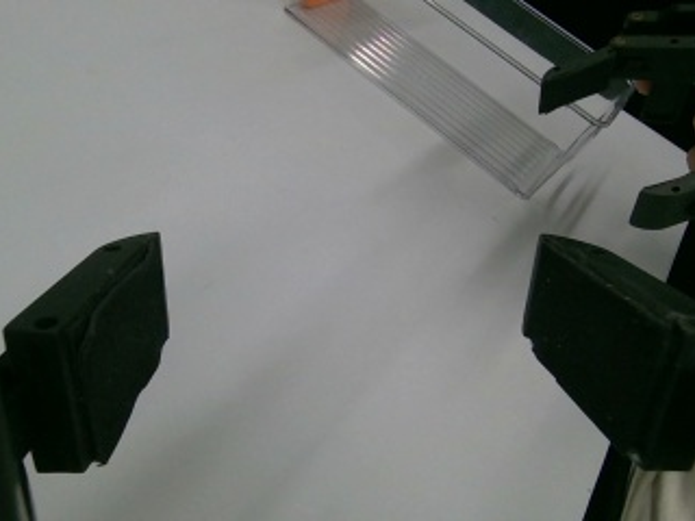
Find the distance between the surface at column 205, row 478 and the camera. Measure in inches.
6.8 inches
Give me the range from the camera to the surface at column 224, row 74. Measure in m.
0.311 metres
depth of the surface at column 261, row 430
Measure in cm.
19.0 centimetres
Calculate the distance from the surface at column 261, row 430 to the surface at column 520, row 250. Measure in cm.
21.1 centimetres
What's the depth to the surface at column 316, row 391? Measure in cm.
20.8 centimetres
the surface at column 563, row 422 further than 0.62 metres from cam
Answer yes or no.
no
